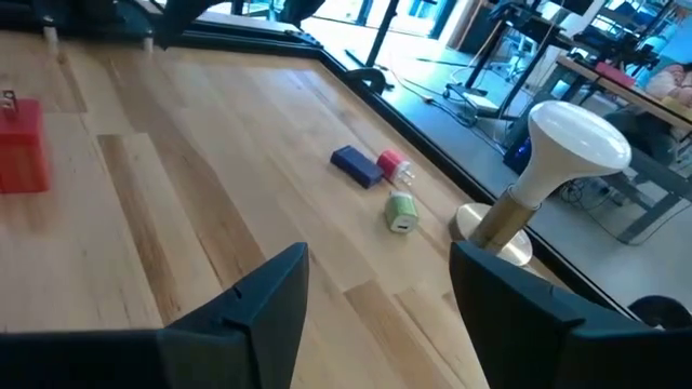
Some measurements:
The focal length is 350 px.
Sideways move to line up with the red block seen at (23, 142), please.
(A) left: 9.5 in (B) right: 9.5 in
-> (A)
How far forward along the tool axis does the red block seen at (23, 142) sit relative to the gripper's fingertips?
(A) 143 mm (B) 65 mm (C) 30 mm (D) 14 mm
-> (A)
